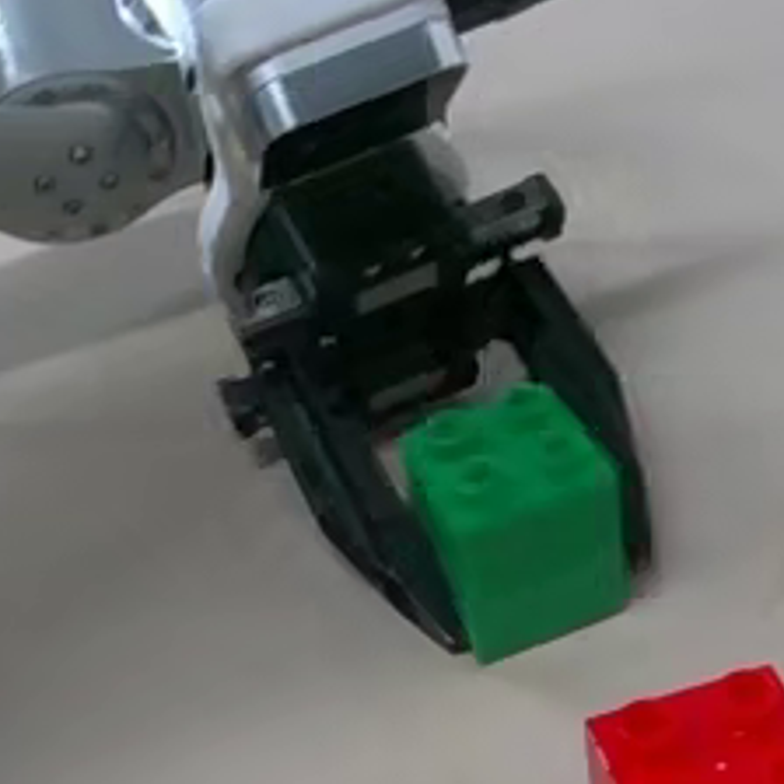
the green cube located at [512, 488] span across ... 3.4 centimetres
